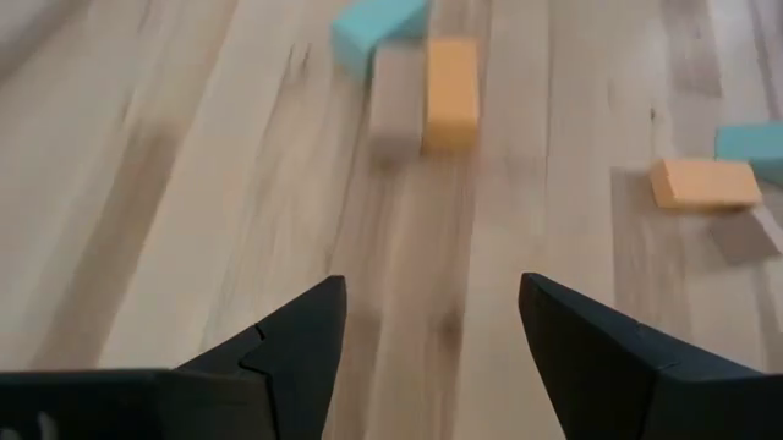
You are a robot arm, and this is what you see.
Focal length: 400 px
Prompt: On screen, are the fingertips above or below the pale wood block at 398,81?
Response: below

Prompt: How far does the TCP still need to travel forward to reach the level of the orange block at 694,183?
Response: 14.0 centimetres

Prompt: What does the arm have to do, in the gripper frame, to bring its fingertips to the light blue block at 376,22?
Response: 2.2 centimetres to the left, 8.9 centimetres up, 16.8 centimetres forward

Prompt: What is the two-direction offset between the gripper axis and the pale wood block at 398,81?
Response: 0.9 centimetres to the left, 5.5 centimetres up

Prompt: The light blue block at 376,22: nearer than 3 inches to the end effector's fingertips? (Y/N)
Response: N

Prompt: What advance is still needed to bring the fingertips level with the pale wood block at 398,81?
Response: 15.0 centimetres

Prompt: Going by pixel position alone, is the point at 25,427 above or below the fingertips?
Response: below

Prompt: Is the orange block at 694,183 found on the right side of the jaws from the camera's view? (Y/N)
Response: Y

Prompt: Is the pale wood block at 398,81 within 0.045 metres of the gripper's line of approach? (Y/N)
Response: N

